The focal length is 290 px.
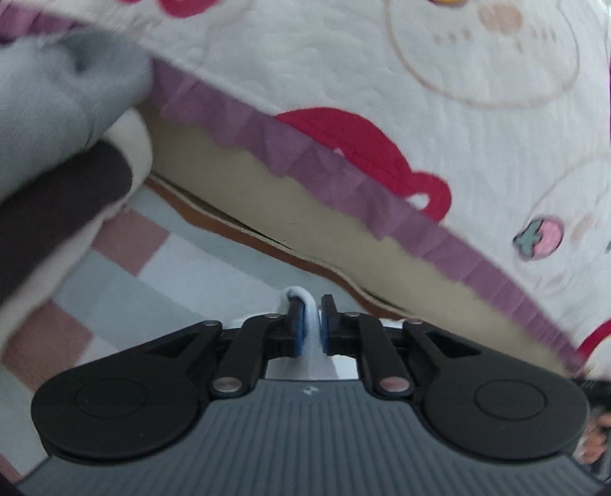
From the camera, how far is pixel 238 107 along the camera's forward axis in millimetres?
218

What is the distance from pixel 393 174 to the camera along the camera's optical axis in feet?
0.80

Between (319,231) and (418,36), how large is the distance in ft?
0.69

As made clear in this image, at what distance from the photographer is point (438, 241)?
0.28 meters

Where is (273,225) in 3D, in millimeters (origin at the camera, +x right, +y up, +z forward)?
(-35, 18, 293)

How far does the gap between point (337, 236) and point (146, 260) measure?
18.6cm

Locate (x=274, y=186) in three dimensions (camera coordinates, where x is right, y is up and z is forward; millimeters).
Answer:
(-31, 54, 266)

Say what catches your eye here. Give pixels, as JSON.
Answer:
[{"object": "white garment", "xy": [311, 335]}]

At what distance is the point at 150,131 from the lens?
0.24 m

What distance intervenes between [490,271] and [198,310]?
0.32 metres

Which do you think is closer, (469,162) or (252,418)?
(252,418)

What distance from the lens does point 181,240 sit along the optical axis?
0.841ft

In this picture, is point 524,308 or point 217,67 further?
point 524,308

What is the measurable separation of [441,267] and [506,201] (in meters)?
0.11

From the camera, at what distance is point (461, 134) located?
213 mm

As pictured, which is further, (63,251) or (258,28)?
(258,28)

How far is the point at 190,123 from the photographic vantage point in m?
0.23

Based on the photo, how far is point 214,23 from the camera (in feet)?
0.56
